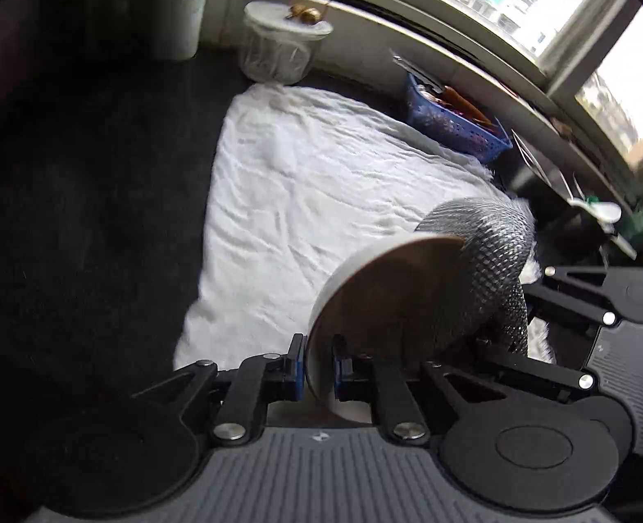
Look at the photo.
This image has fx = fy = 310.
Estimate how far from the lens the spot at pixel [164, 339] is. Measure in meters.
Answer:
0.151 m or so.
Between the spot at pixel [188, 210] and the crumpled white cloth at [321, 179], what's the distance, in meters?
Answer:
Approximately 0.112 m.
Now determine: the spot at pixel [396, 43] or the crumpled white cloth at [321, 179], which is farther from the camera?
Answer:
I'd go with the spot at pixel [396, 43].
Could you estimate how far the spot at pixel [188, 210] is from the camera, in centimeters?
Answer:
It's roughly 19.7 cm from the lens.
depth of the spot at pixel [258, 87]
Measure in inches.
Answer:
11.0 in, roughly.
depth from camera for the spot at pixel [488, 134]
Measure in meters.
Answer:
It's roughly 0.327 m from the lens.
